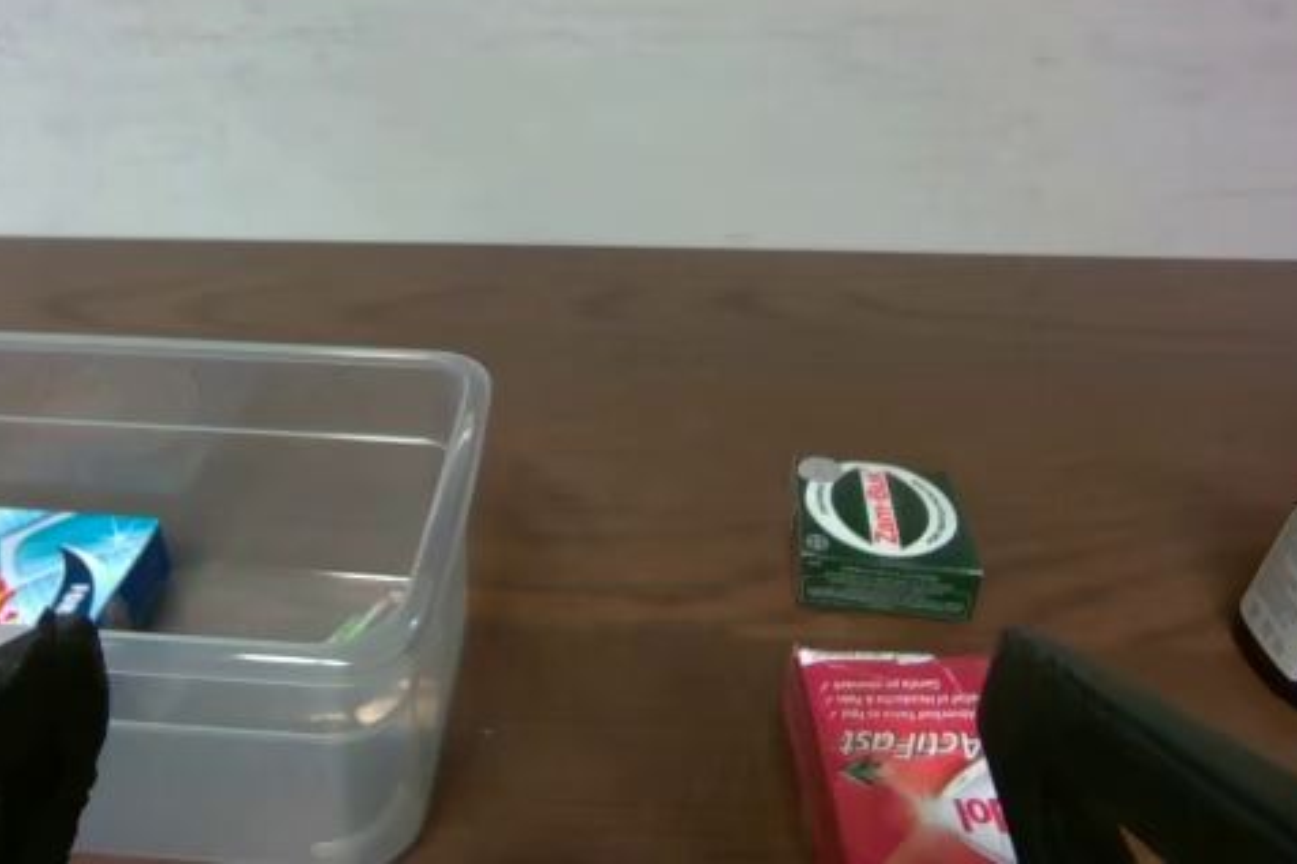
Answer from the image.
**Which way, right or left, should the red box at (x=881, y=704) be pushed, as seen from the camera, to bring it to the middle of the picture?**
Left

**Tapping the container at (x=292, y=451) on its left edge sends it which way, away from the centre or toward the centre of the image?**
Toward the centre

**Which side border of the image, left or right, has less space between it and the red box at (x=881, y=704)?**
Right

**Between the container at (x=292, y=451) and the image centre, which has the larger pixel x-coordinate, the object or the centre?**
The centre

